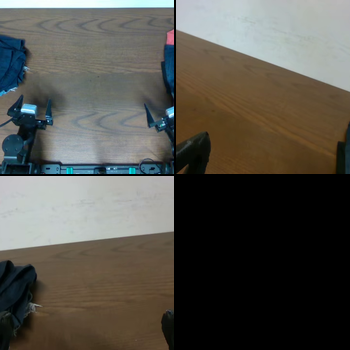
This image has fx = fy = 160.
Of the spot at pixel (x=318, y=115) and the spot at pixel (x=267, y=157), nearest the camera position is the spot at pixel (x=267, y=157).
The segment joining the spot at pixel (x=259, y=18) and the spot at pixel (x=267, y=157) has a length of 20 inches.
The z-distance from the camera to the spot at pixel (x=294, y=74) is 24 inches.
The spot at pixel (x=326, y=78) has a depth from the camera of 22 inches.
